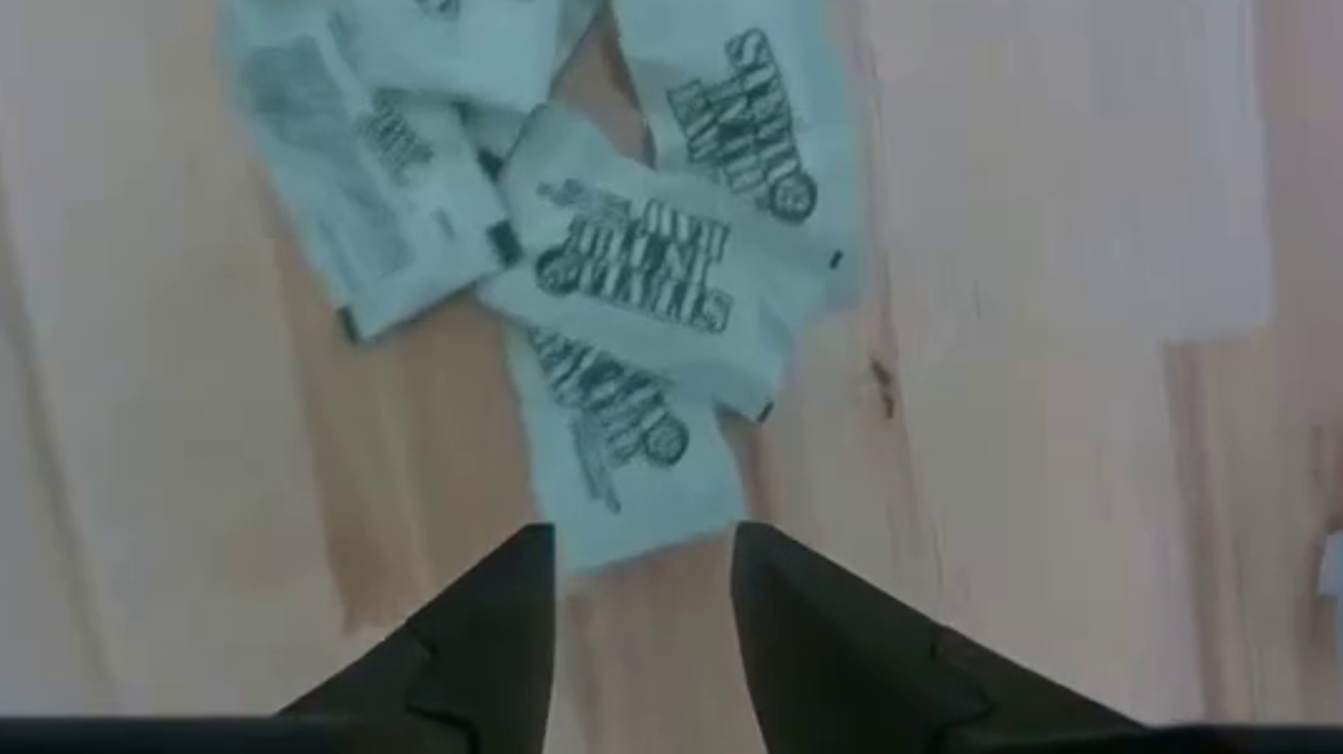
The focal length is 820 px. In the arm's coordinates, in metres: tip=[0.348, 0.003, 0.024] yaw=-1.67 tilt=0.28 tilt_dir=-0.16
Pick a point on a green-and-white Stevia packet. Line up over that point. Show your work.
Green-and-white Stevia packet: at (635, 471)
Going straight down, the gripper lands at: (622, 501)
Offset right in the picture ≈ 0.002 m
Offset up in the picture ≈ 0.006 m
Picture right, in the arm's axes = (cos(yaw), sin(yaw)) = (cos(-1.67), sin(-1.67)) = (-0.099, -0.995)
Picture up, in the arm's axes = (-sin(yaw), cos(yaw)) = (0.995, -0.099)
Move = offset right × picture right + offset up × picture up = 0.002 × (-0.099, -0.995) + 0.006 × (0.995, -0.099) = (0.006, -0.003) m
Goal = tip + move = (0.348, 0.003) + (0.006, -0.003) = (0.354, 0.000) m
Length of the move = √(0.006² + (-0.003)²) = 0.007 m
Lined up to begin with (within 0.02 m)? 0.007 < 0.02, so yes
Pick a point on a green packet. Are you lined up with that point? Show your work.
Green packet: at (662, 275)
Going straight down, the gripper lands at: (622, 501)
Offset right in the picture ≈ 0.007 m
Offset up in the picture ≈ 0.040 m
Picture right, in the arm's axes = (cos(yaw), sin(yaw)) = (cos(-1.67), sin(-1.67)) = (-0.099, -0.995)
Picture up, in the arm's axes = (-sin(yaw), cos(yaw)) = (0.995, -0.099)
Move = offset right × picture right + offset up × picture up = 0.007 × (-0.099, -0.995) + 0.040 × (0.995, -0.099) = (0.039, -0.011) m
Goal = tip + move = (0.348, 0.003) + (0.039, -0.011) = (0.387, -0.008) m
Length of the move = √(0.039² + (-0.011)²) = 0.041 m
Lined up (within 0.02 m)? 0.041 ≥ 0.02, so no
